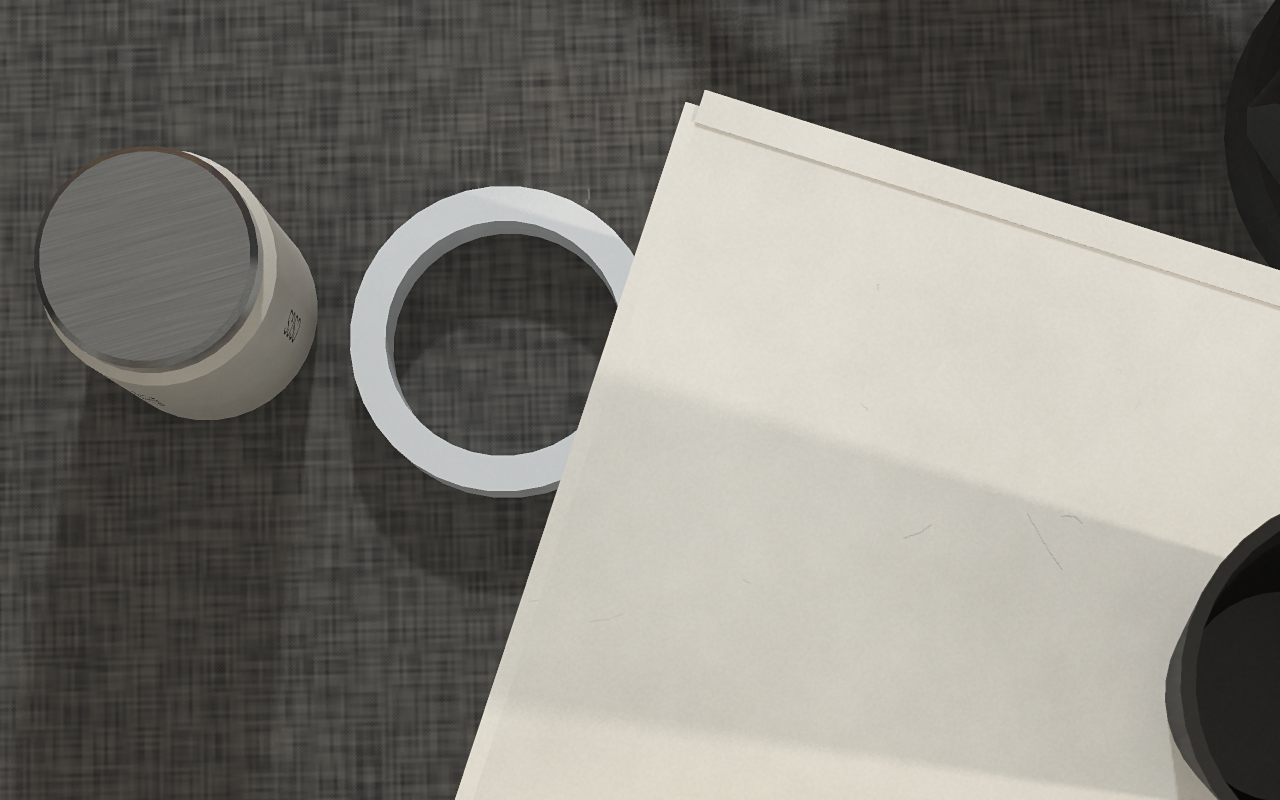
The distance of the spot at pixel (249, 364) from the jar at (175, 283) is about 5.0 cm.
The distance of the spot at pixel (93, 749) from the spot at pixel (436, 144) is about 22.7 cm.
The distance of the spot at pixel (252, 743) from the spot at pixel (833, 777) is about 33.2 cm.
The distance of the spot at pixel (859, 251) from the spot at pixel (945, 383) is about 3.7 cm.
The scene depth at the jar at (175, 283) is 89.1 cm.
The scene depth at the spot at pixel (833, 777) is 70.7 cm.
The image puts the spot at pixel (252, 743) at a depth of 99.1 cm.
